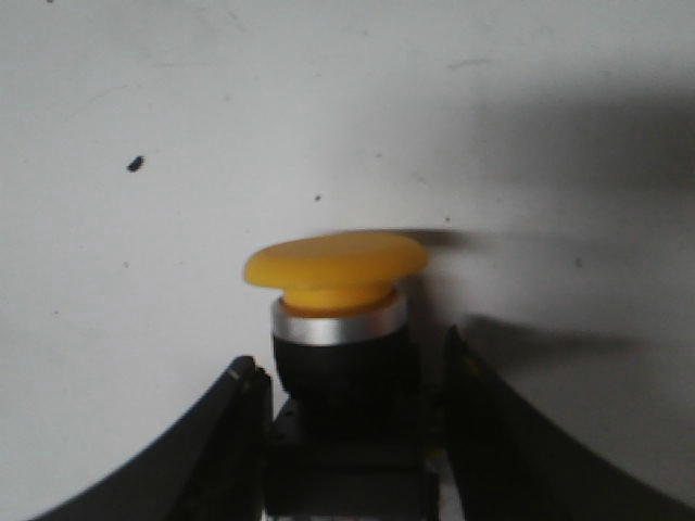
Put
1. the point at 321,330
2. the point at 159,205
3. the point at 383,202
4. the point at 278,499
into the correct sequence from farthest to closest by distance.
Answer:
the point at 159,205 > the point at 383,202 > the point at 321,330 > the point at 278,499

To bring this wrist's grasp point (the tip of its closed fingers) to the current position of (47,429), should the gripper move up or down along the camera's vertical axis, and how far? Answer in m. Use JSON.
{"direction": "down", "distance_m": 0.032}

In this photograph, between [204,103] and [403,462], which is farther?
[204,103]

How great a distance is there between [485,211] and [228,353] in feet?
0.276

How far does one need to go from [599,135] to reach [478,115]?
0.026 meters

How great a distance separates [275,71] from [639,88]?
8.6 cm

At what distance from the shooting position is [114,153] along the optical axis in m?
0.165

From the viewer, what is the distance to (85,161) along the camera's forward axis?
0.170 metres

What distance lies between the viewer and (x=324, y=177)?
140mm

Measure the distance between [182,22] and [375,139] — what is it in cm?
6.6

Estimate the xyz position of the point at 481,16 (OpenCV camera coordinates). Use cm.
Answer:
(3.1, -5.2, 12.1)

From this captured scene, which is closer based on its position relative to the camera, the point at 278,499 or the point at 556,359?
the point at 278,499

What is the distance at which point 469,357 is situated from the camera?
103mm

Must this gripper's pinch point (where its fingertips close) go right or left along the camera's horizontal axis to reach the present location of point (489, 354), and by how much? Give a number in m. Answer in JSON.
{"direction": "right", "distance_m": 0.032}

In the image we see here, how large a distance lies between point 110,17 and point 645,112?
14.6 centimetres

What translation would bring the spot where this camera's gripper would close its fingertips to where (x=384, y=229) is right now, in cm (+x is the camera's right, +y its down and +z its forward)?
(0.7, -3.7, 1.8)

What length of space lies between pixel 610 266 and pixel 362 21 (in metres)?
0.081

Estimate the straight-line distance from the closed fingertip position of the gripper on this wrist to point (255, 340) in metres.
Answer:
0.047

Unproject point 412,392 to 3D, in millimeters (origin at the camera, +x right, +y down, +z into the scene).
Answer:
(13, 28, 102)

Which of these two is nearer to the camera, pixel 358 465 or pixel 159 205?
pixel 358 465

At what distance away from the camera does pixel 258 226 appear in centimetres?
14.9

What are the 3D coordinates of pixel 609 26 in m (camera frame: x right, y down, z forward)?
(0.055, -0.046, 0.111)

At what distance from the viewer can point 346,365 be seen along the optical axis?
0.352ft

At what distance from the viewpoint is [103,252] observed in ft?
0.562

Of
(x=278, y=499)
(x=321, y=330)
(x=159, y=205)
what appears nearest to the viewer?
(x=278, y=499)

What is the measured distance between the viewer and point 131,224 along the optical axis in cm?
16.6

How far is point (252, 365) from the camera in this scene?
107mm
